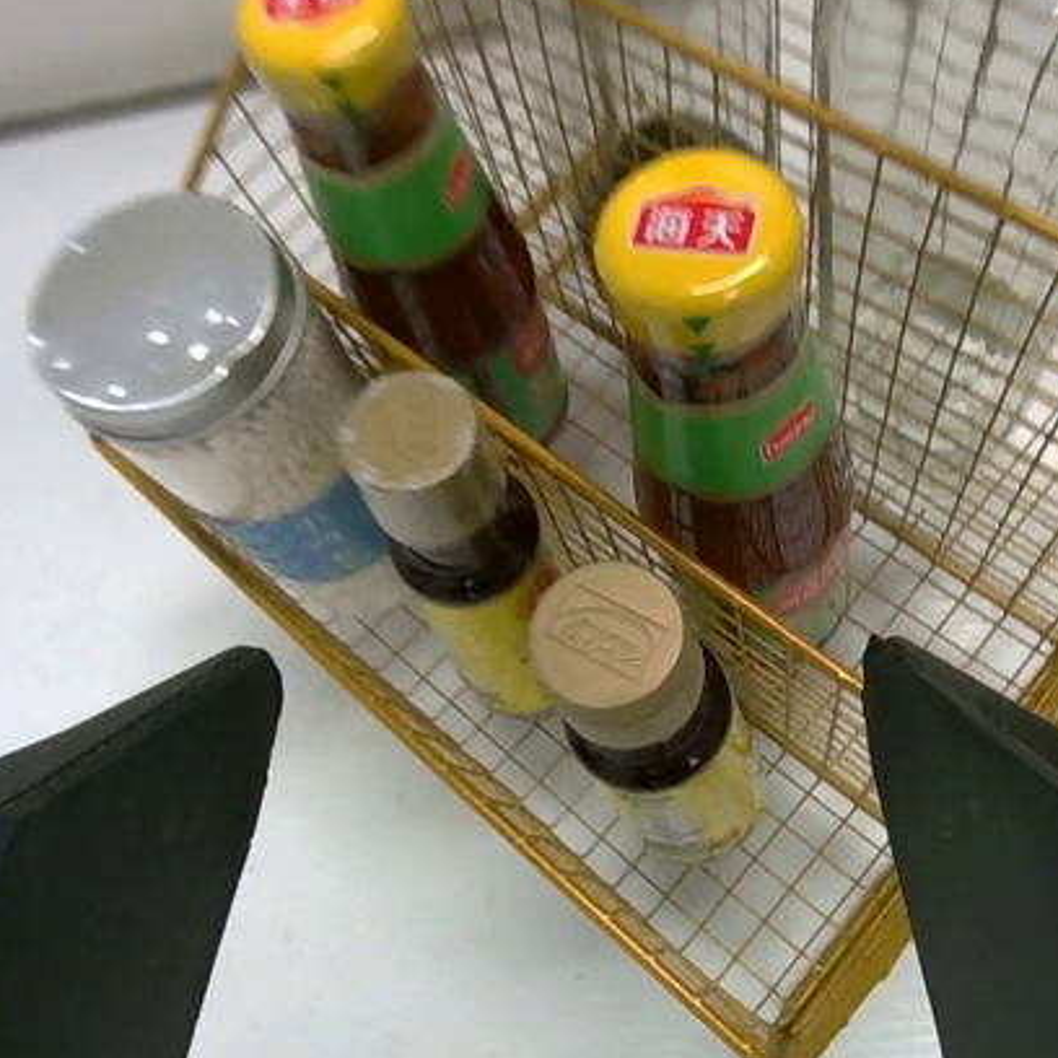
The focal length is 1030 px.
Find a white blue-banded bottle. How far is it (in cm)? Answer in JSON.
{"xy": [180, 340], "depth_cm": 21.6}
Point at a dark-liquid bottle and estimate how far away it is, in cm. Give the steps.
Location: (429, 250)
Edge pixels: (328, 237), (479, 163)
Size in pixels = √((479 - 328)² + (237 - 163)²) = 168 px
Real size ≈ 3.9 cm
Distance from the camera = focal length × real size / size in pixels = 1030 × 3.9 / 168 = 23.9 cm
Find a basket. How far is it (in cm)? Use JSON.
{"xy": [1041, 569], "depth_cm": 34.5}
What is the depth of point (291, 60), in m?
0.187
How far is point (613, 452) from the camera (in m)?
0.392
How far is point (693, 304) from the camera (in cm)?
15.6
